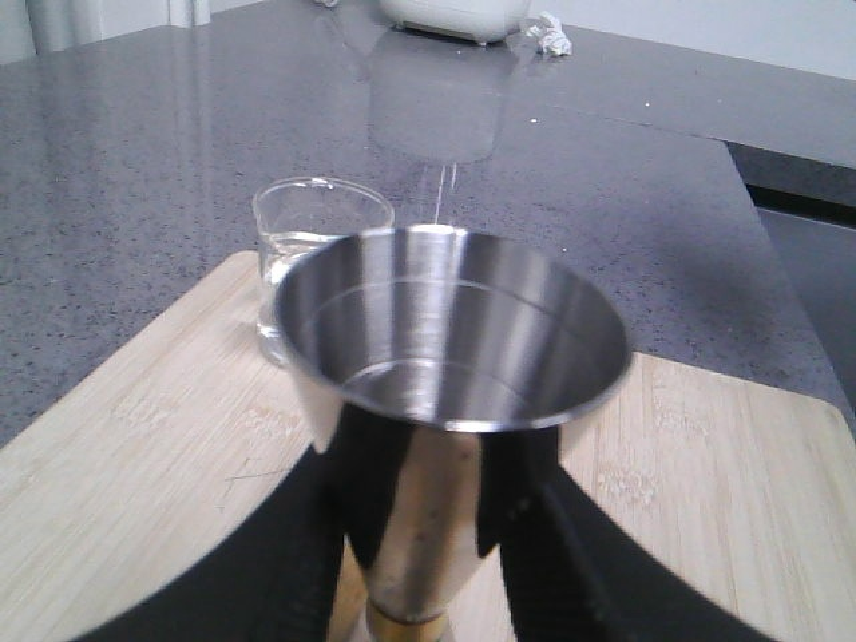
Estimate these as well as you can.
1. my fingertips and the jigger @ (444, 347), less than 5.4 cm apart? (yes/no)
yes
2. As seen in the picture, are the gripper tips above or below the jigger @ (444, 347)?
below
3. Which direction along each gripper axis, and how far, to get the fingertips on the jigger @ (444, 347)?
0.3 cm to the right, 2.3 cm up, 0.6 cm forward
